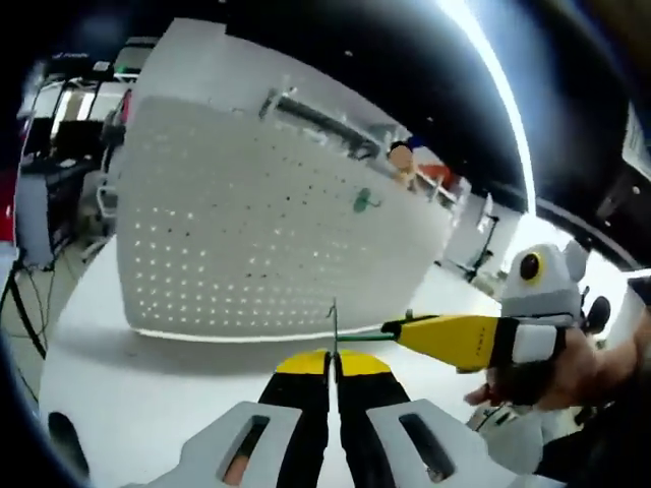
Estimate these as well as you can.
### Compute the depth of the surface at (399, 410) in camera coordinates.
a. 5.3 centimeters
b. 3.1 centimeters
a.

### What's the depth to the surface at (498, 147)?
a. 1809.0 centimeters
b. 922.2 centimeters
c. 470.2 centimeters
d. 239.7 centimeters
d.

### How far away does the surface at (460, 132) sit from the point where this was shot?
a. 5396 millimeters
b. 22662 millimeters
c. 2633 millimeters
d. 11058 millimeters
c.

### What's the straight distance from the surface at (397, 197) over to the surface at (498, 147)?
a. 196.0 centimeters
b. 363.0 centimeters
b.

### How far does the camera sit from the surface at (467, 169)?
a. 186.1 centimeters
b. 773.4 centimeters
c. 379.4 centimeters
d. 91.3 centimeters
c.

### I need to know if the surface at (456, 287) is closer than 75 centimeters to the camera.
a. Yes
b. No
b.

